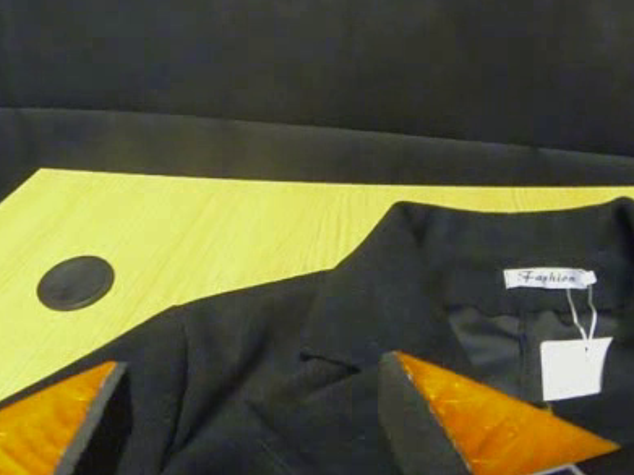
**how far is the point at x=621, y=200 from the point at x=38, y=300 in real life**
0.358 meters.

**how far is the point at x=427, y=226 from the point at x=449, y=91 in real life**
0.218 meters.

**how far is the point at x=469, y=99 from the point at x=146, y=154 in real life**
0.370 meters.

**Find the distance between the point at x=38, y=300 and the camera.**
0.275 meters.

**Depth to the point at x=469, y=99, please.**
0.470 meters.

**What's the z-distance of the point at x=621, y=200 from the camera?**
0.298 meters.

**Estimate the distance between the camera and the point at x=239, y=266.**
0.302 meters.

**What's the range from the camera to the point at x=449, y=91?**
0.469 meters.

